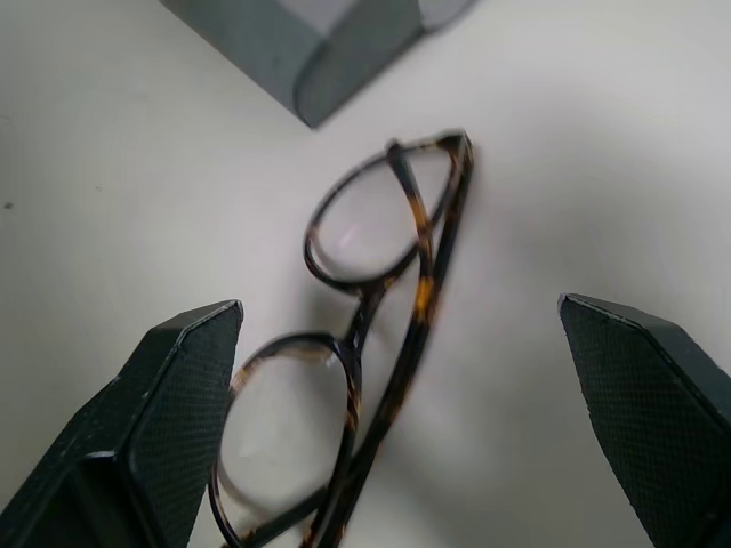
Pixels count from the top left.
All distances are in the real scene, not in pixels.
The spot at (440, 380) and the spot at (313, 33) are 4.3 inches apart.
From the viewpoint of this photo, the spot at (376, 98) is 6.4 inches away.
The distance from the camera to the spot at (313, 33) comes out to 5.4 inches.
